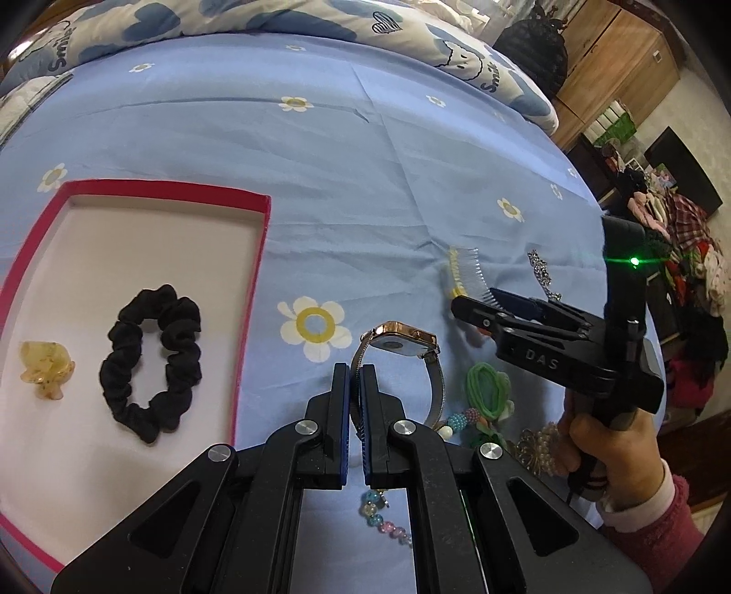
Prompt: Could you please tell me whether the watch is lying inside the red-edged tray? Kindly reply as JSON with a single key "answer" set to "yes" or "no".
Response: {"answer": "no"}

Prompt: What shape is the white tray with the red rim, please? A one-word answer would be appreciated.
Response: Rectangular

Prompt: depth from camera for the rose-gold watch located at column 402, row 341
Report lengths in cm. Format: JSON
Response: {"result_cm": 13.5}

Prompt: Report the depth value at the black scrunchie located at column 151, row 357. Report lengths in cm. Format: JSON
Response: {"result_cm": 13.6}

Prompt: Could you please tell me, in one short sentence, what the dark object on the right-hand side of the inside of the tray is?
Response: It is a black scrunchie.

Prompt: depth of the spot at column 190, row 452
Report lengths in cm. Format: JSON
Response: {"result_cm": 12.0}

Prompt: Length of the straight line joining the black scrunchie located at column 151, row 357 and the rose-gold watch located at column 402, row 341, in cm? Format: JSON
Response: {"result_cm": 14.7}

